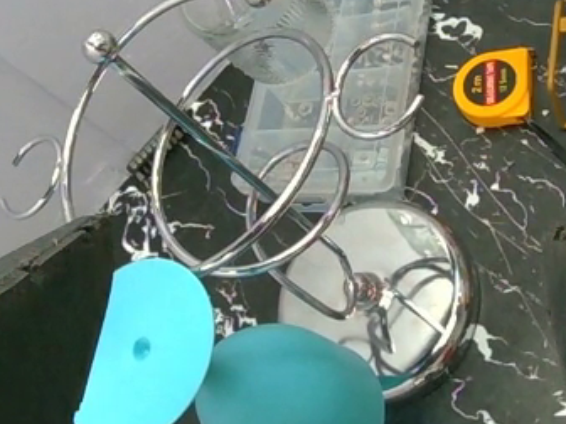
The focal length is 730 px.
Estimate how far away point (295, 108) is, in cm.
58.9
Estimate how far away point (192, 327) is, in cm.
28.5
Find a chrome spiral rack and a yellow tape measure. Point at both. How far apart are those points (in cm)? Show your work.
Chrome spiral rack: at (386, 265), depth ≈ 51.2 cm
Yellow tape measure: at (494, 76), depth ≈ 53.9 cm
Difference across the image ≈ 15.8 cm
Depth difference = 53.9 - 51.2 = 2.7 cm
Distance = √(difference across the image² + depth difference²) = √(15.8² + 2.7²) = 16.0 cm
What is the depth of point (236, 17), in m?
0.392
